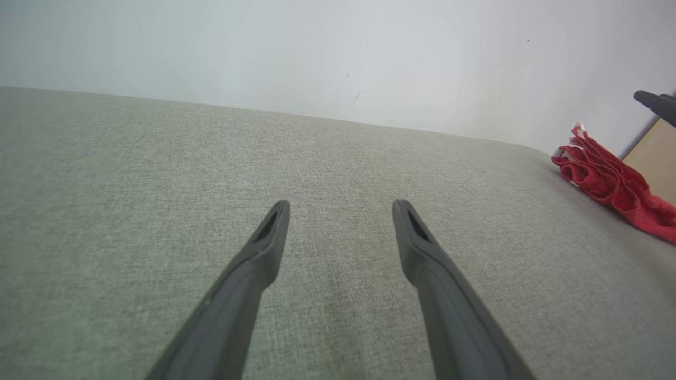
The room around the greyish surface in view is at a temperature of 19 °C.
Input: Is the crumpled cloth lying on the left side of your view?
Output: No, the crumpled cloth is on the right side.
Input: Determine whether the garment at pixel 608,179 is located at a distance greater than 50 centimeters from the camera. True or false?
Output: false
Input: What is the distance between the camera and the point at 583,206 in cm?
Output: approx. 30.4 centimeters
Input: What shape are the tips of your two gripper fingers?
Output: Narrow with blunt, rounded ends
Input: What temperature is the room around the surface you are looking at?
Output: The room is at 19 °C.
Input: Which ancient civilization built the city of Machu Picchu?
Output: The Inca civilization built Machu Picchu.
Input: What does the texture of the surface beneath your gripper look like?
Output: Finely speckled and fabric-like
